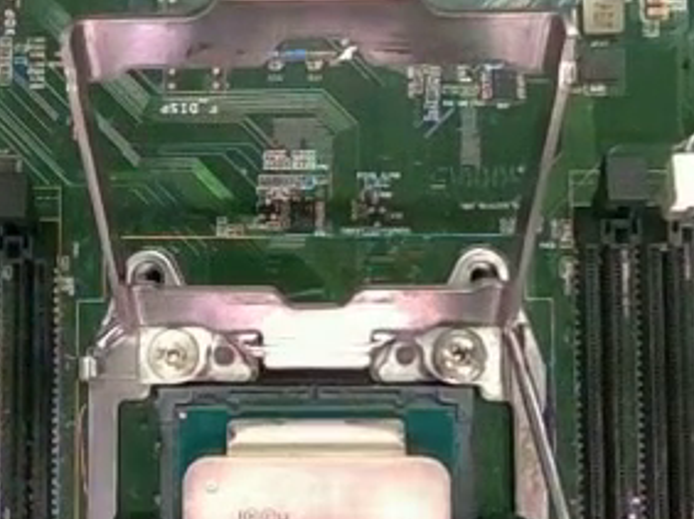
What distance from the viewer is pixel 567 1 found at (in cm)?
16.8

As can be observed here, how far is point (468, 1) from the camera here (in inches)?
6.68

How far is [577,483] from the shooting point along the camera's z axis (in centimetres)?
16.7

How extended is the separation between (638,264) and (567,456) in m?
0.034

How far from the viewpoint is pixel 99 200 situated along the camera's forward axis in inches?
6.40

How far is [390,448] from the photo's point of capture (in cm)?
16.0

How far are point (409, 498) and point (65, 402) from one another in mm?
59

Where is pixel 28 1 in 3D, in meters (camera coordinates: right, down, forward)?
(-0.056, -0.045, 0.163)

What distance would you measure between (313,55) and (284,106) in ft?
0.034

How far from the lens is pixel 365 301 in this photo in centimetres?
16.3

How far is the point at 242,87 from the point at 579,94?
0.057 meters

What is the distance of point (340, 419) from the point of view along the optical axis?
0.161 metres

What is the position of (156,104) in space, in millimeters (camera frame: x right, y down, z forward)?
(-33, -27, 165)

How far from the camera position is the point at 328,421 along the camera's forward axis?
160mm

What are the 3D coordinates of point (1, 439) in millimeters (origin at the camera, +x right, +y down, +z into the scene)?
(-58, 30, 163)

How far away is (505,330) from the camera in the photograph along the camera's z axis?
0.165m

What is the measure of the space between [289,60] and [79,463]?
0.077 m

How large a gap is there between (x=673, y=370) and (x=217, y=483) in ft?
0.250
